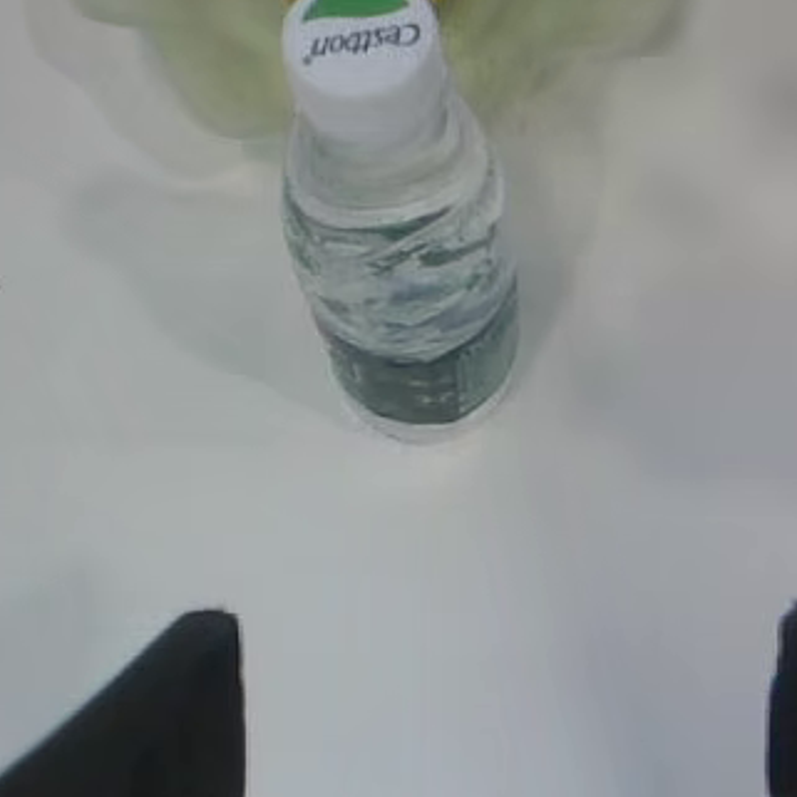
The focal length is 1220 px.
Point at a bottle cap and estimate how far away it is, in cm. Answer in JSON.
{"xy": [363, 48], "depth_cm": 24.0}
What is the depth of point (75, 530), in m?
0.39
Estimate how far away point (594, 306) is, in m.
0.41
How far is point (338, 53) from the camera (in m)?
0.24
